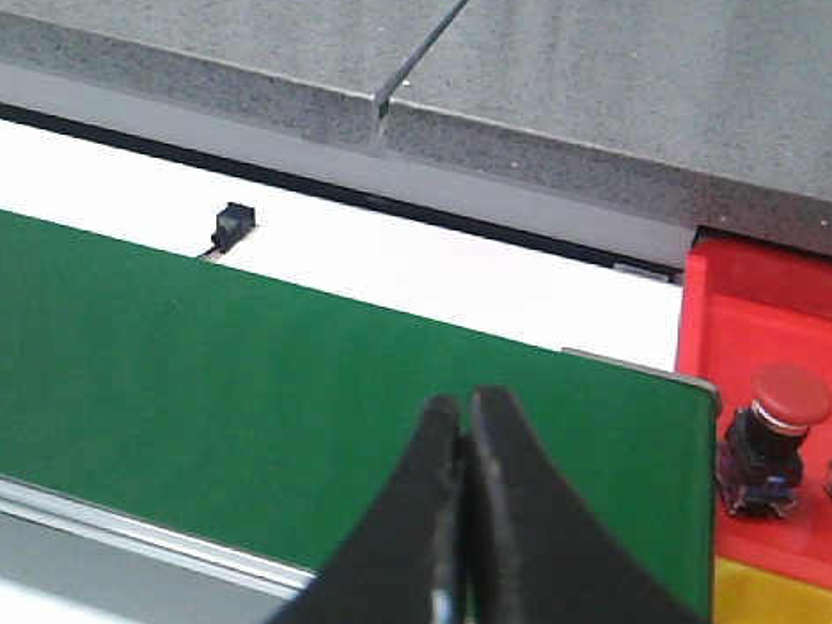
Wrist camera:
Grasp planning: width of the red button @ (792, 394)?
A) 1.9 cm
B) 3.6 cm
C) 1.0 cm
B)
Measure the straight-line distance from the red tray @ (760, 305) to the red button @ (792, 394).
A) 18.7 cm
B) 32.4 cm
A)
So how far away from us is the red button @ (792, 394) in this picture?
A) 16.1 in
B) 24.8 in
A)
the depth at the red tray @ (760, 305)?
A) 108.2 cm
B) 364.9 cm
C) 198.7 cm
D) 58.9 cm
D)
